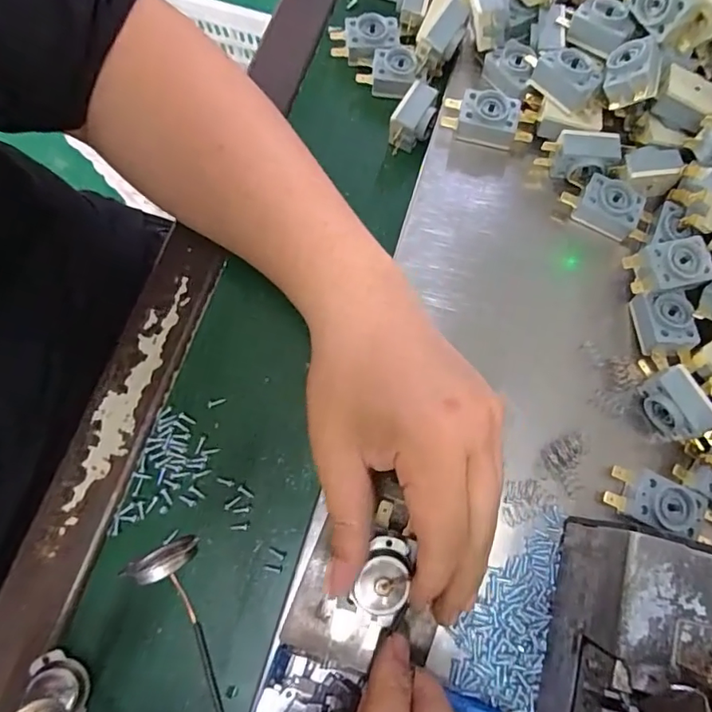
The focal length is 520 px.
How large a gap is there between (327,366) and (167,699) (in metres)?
0.184

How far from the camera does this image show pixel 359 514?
0.710 ft

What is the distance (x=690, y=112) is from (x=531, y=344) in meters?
0.173

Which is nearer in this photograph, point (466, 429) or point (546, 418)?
point (466, 429)

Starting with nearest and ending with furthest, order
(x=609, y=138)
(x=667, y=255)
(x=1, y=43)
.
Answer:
(x=1, y=43) < (x=667, y=255) < (x=609, y=138)

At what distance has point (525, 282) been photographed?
0.298m

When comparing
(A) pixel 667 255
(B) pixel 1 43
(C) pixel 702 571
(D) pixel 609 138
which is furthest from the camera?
(D) pixel 609 138

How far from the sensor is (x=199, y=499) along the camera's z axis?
0.973 ft

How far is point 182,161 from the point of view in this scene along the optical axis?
0.272m

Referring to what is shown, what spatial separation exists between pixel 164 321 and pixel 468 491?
0.212 m

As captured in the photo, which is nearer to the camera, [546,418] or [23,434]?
[546,418]

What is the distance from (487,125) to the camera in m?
0.306

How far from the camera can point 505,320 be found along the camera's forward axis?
29.1cm

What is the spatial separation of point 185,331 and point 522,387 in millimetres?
200

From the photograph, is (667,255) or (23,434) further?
(23,434)

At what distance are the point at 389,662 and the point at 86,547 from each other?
7.01 inches

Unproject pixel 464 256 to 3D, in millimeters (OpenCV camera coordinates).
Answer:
(67, -61, 304)

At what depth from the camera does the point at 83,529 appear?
11.66 inches

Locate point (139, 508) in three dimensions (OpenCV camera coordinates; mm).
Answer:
(-112, 81, 298)

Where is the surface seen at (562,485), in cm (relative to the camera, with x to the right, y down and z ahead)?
(11.0, 6.9, 26.3)

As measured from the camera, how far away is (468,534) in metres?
0.201

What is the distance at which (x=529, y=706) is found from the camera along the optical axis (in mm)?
242
